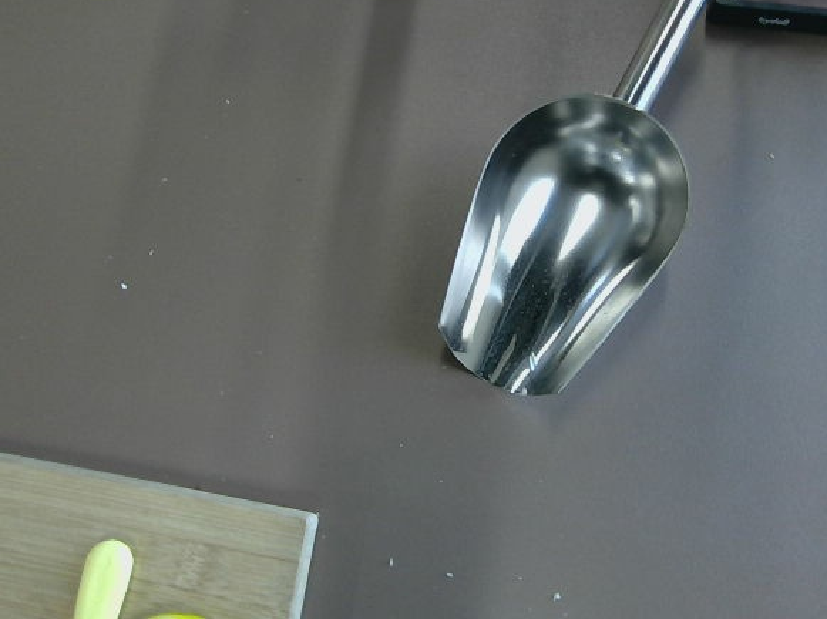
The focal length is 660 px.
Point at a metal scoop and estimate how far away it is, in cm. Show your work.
Pixel: (577, 214)
Edge pixels: (539, 108), (684, 216)
Apparent size = √((684 − 539)² + (216 − 108)²) = 181 px
True size ≈ 8.5 cm
Distance from the camera = focal length × true size ÷ apparent size = 660 × 8.5 ÷ 181 = 31.0 cm
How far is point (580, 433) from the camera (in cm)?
32.6
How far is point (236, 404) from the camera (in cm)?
34.5
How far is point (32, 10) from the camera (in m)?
0.41
